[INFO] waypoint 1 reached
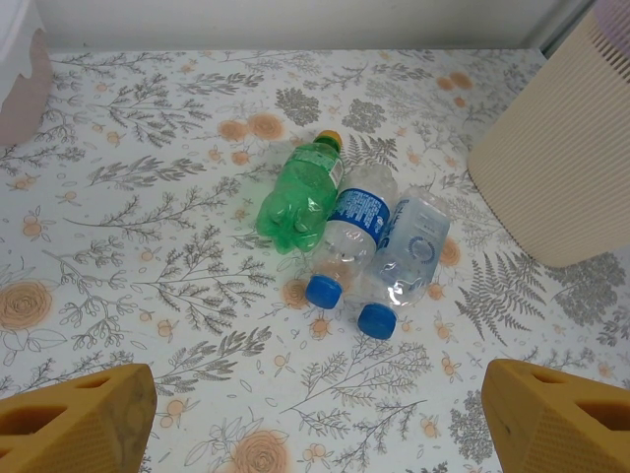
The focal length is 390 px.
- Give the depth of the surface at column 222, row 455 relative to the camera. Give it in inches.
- Around 11.5 in.
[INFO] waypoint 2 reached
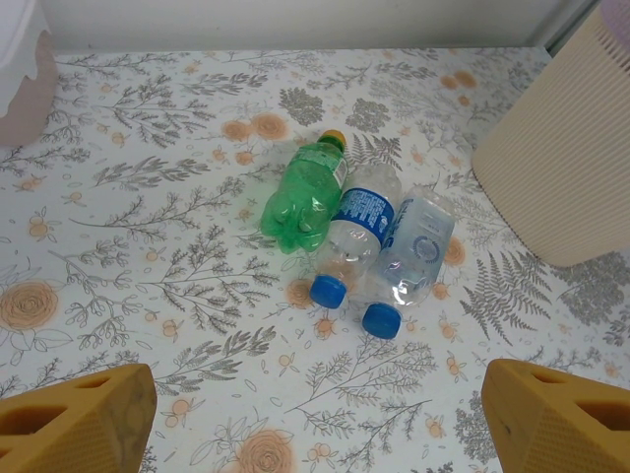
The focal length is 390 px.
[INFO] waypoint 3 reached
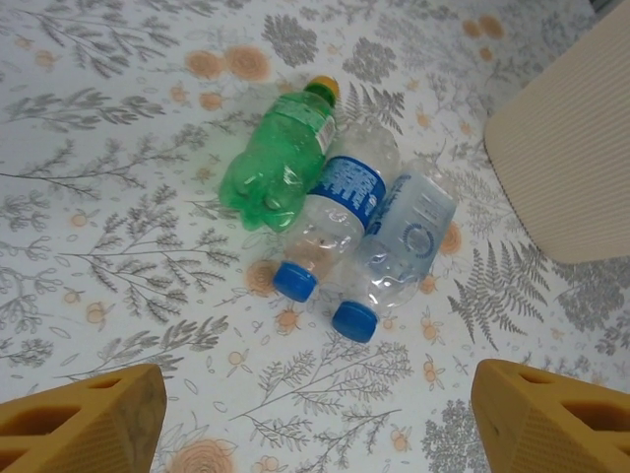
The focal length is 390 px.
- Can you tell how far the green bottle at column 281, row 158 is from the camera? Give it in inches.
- I'd estimate 10.6 in.
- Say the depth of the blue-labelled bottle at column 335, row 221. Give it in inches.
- The depth is 11.2 in.
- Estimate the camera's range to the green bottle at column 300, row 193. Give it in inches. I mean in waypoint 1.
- Roughly 13.4 in from the viewpoint.
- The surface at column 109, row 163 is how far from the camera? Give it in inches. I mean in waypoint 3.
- It's roughly 11.5 in from the lens.
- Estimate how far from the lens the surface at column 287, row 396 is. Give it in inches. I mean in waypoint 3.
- That's 11.4 in.
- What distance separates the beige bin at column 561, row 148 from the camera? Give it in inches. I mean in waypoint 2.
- 15.7 in or so.
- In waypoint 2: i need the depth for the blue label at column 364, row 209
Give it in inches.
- Estimated at 14.3 in.
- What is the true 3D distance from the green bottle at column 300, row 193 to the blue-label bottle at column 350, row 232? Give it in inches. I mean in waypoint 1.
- About 2.3 in.
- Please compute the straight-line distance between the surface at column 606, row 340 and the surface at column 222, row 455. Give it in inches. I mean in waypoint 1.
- Estimated: 17.9 in.
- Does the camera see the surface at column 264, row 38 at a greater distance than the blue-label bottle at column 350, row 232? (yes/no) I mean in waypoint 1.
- Yes
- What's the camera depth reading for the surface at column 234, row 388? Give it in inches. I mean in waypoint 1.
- I'd say 12.4 in.
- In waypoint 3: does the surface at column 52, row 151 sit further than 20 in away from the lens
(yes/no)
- No
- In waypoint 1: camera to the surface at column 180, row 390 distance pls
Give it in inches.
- Somewhere near 11.9 in.
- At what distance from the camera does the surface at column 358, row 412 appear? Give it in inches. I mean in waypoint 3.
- Approximately 12.0 in.
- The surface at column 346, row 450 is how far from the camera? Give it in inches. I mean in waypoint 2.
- Approximately 12.5 in.
